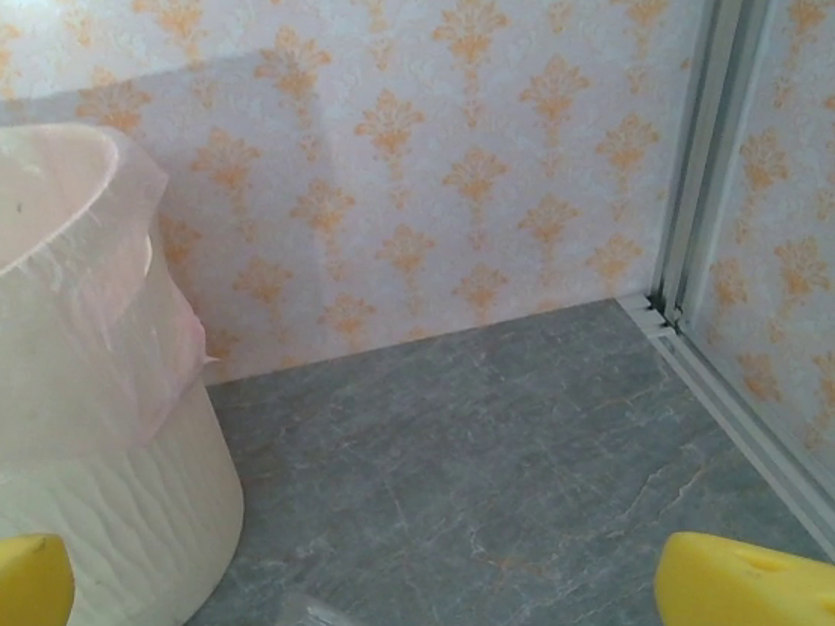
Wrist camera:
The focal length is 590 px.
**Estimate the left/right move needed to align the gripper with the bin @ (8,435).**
left by 15.5 centimetres

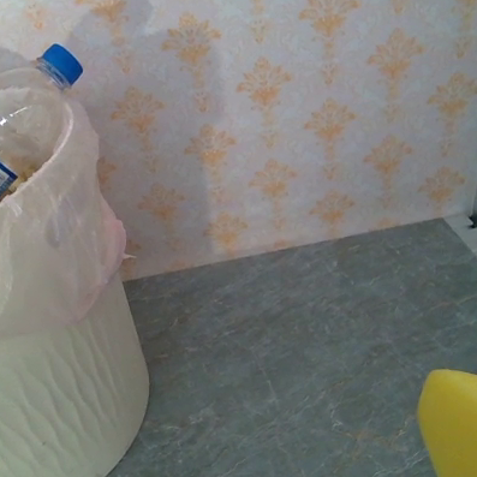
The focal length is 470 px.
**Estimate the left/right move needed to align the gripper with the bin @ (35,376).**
left by 10.1 centimetres

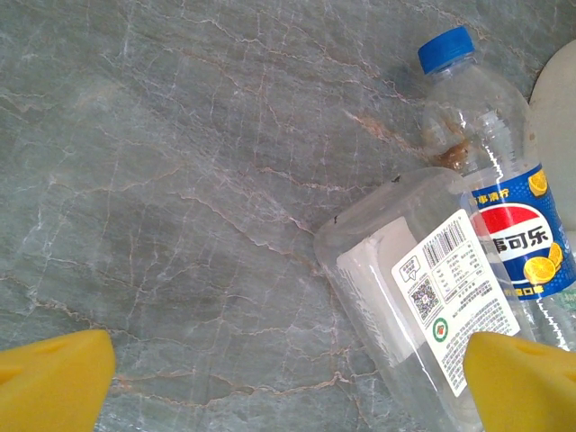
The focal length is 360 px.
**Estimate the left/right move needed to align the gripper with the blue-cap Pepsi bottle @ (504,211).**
right by 12.9 centimetres

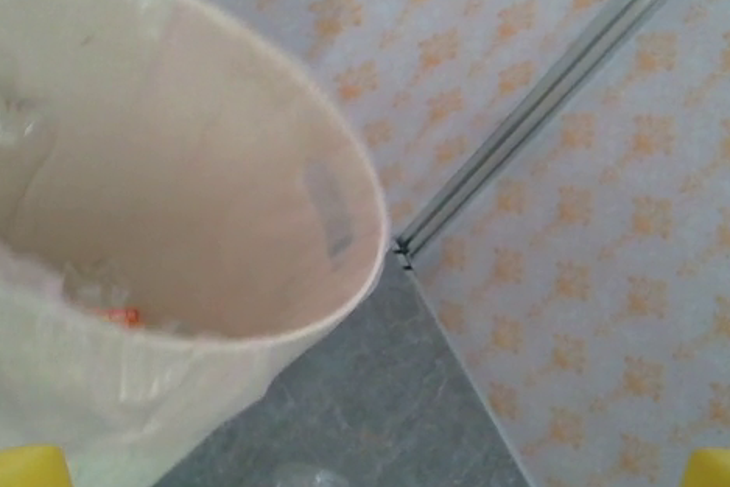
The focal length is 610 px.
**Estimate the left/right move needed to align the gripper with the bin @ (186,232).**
left by 14.2 centimetres

